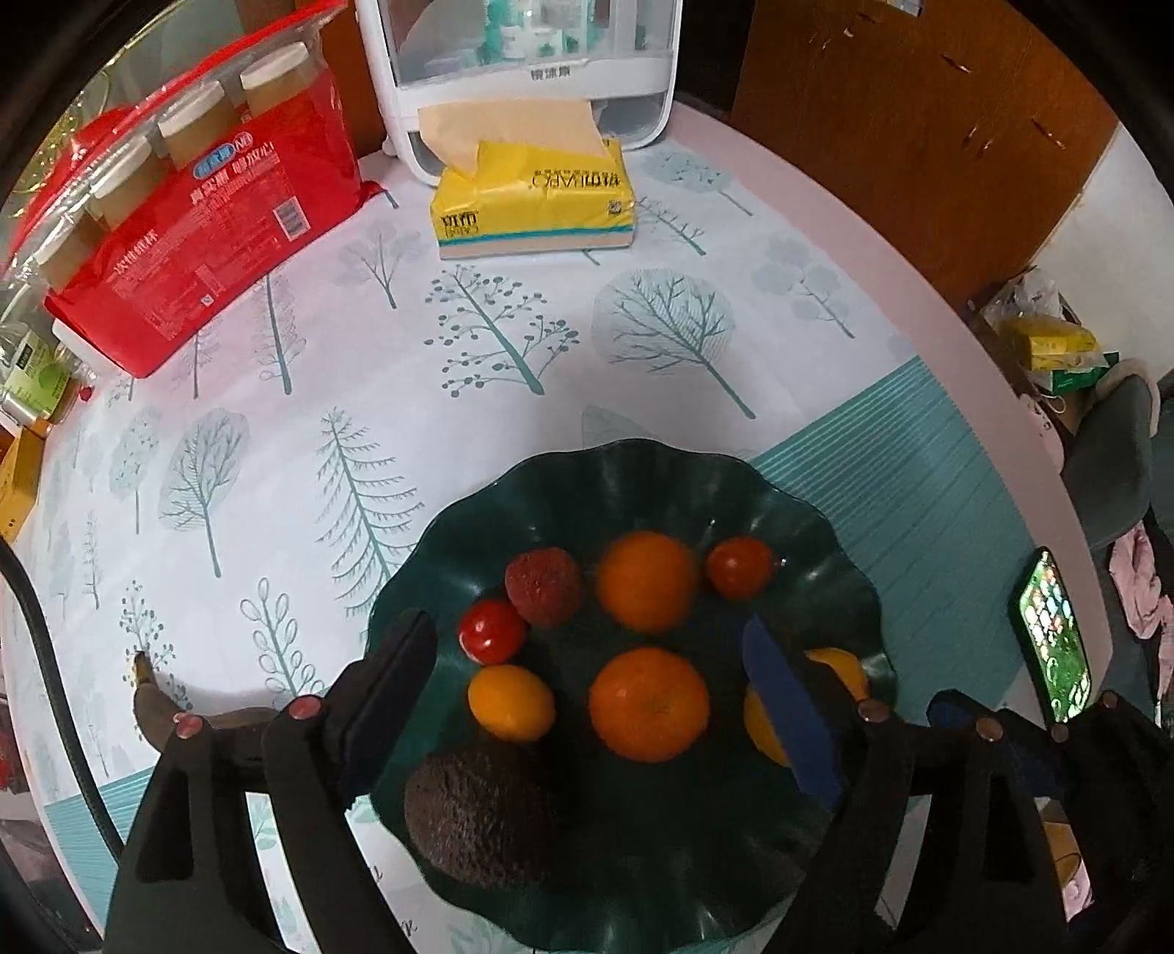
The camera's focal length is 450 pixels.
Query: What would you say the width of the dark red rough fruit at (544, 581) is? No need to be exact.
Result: 1 inch
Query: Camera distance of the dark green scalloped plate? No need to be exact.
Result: 6 inches
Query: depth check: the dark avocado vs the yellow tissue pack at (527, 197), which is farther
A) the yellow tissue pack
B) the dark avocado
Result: A
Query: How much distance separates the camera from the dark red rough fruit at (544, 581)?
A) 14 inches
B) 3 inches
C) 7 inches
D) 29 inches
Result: C
